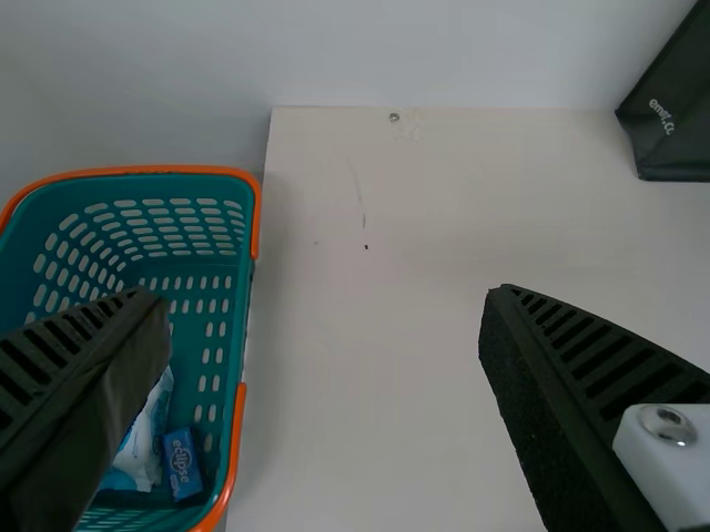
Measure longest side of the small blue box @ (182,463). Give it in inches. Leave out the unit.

3.0

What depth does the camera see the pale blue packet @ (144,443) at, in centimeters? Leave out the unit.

48.9

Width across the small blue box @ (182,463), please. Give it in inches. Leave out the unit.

1.5

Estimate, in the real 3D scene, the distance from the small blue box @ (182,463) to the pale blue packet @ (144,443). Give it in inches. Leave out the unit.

1.9

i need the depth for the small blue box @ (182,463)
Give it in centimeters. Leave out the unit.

50.2

